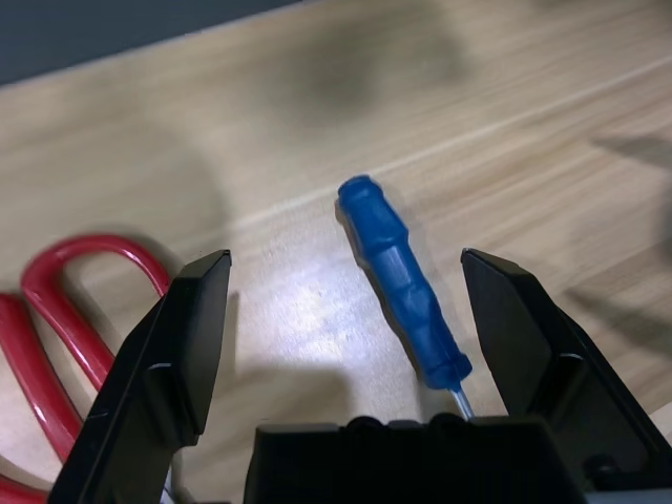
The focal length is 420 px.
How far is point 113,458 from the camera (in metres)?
0.07

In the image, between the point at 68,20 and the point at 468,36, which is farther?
the point at 468,36

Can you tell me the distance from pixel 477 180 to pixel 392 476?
15.3 centimetres

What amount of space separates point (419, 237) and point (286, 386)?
0.265 ft

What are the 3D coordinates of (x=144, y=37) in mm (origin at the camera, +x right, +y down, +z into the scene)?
(-80, -92, 172)

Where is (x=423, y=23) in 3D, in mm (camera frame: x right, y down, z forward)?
(45, -113, 199)

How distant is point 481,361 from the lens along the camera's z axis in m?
0.16

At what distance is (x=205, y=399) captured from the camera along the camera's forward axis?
0.10 m

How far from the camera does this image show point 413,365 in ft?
0.53

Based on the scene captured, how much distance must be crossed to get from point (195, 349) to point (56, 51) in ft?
0.48

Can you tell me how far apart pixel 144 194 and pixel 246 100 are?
6.0 cm

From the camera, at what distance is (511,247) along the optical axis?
17.6 cm

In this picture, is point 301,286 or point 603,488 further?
point 301,286

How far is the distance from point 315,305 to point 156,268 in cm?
6.2

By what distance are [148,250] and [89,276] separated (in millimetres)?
23

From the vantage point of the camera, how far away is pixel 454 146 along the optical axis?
0.607 ft

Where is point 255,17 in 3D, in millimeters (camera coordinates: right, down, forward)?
(-36, -110, 189)

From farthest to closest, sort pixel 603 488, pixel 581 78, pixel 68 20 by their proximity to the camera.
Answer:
pixel 581 78
pixel 68 20
pixel 603 488

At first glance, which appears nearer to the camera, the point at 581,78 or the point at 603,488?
the point at 603,488

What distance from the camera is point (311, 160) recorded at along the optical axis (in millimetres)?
177

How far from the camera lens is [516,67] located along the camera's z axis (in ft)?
0.65

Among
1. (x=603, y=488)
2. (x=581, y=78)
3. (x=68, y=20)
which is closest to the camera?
(x=603, y=488)

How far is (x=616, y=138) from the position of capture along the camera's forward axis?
192 millimetres
